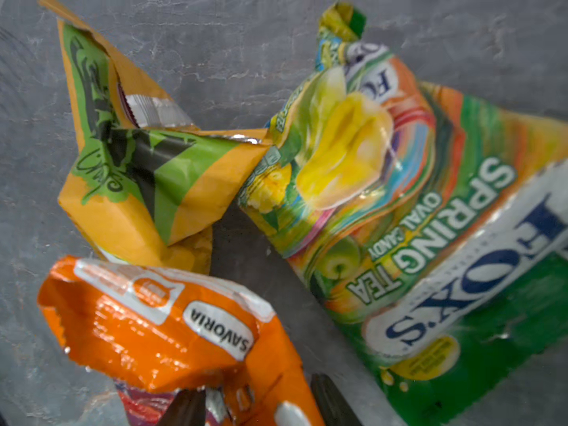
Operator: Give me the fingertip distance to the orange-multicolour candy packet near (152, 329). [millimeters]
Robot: 46 mm
